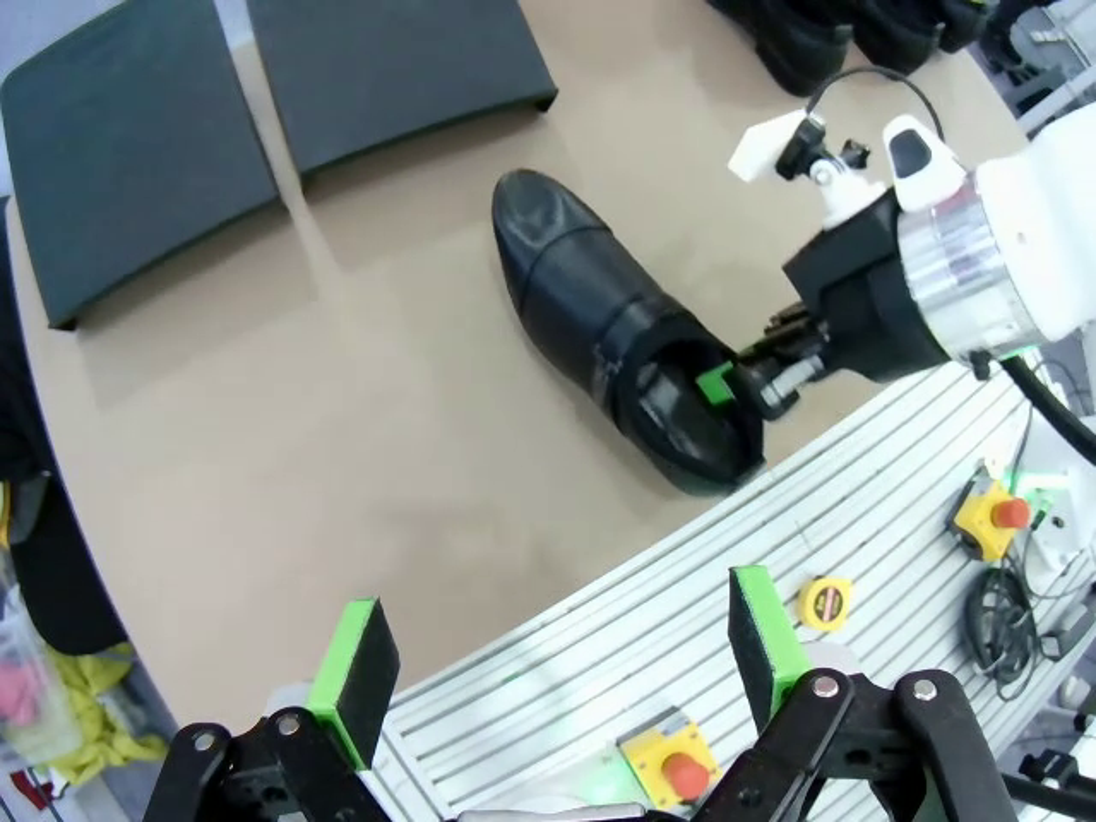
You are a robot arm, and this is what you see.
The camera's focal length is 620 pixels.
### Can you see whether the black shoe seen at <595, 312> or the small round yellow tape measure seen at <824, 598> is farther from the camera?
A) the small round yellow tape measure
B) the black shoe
A

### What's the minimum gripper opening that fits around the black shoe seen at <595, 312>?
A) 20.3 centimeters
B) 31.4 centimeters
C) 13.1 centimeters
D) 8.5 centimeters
D

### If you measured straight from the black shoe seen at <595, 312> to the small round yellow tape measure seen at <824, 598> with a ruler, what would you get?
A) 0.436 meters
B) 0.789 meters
A

